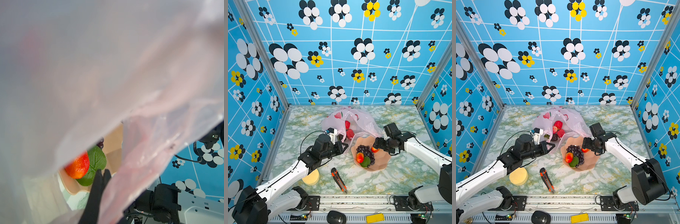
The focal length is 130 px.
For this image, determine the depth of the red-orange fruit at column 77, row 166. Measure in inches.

8.3 in

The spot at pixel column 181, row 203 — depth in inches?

14.7 in

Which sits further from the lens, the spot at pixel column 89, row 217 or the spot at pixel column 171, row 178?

The spot at pixel column 171, row 178

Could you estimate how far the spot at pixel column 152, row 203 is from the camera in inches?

16.6 in

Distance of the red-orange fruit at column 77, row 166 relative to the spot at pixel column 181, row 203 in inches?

12.9 in

